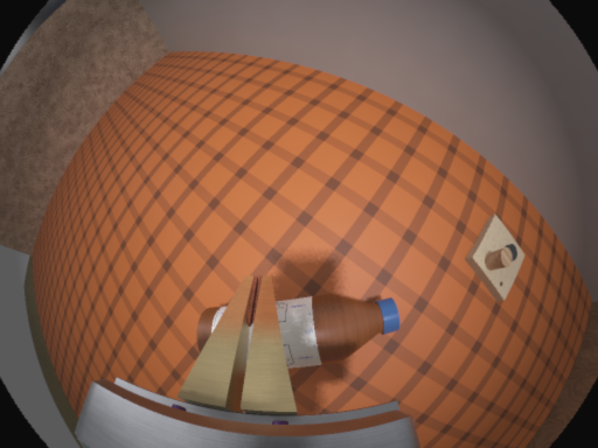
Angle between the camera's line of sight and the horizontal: 71°
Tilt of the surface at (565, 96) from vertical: 0°
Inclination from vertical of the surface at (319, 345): 77°
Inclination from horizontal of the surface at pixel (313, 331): 10°
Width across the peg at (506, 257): 20 millimetres
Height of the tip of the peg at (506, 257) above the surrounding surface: 28 millimetres
